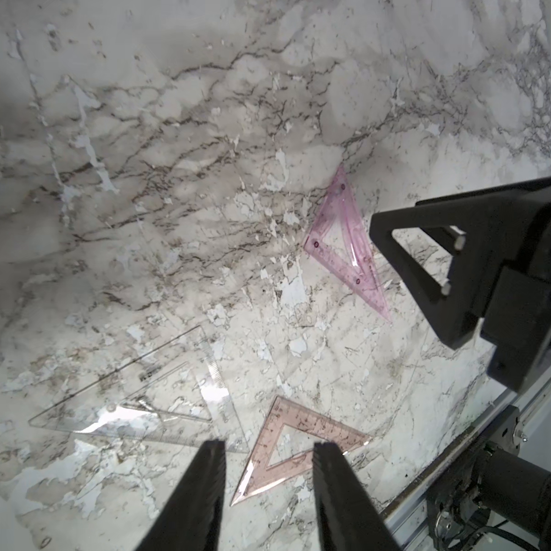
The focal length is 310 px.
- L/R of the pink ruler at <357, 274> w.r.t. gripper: right
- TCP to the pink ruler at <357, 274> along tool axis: 6.3 inches
